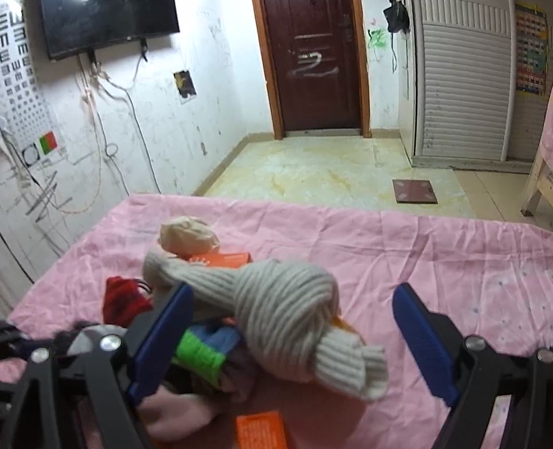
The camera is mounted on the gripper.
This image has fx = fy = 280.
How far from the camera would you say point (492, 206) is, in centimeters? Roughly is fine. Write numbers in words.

one hundred thirty-three centimetres

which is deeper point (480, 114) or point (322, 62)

point (322, 62)

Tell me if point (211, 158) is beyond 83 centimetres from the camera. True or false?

true

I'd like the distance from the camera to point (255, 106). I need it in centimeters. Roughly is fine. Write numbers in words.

two hundred forty-eight centimetres

